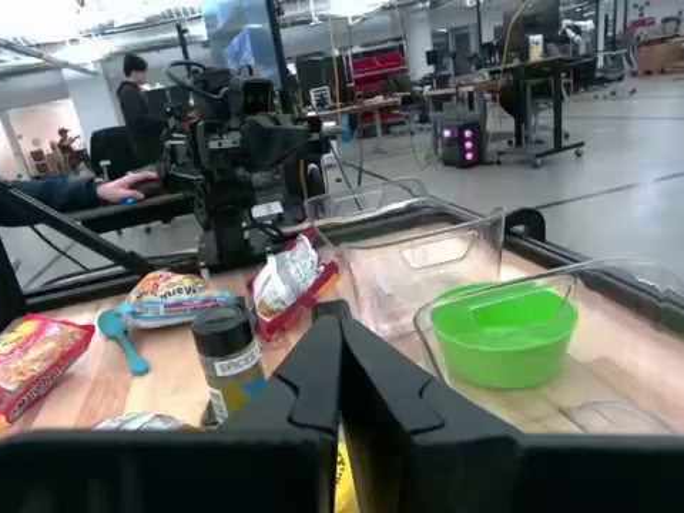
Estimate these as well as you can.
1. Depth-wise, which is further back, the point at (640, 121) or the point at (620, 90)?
The point at (620, 90)
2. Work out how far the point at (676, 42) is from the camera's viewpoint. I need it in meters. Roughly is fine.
Around 6.0 metres
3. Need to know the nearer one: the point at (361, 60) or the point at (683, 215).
The point at (683, 215)
